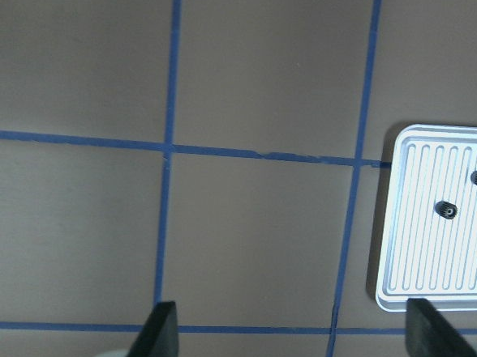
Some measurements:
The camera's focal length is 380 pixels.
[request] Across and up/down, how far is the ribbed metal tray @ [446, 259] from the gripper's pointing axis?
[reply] right by 9.1 inches, down by 3.6 inches
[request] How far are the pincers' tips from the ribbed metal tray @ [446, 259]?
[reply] roughly 16.3 inches
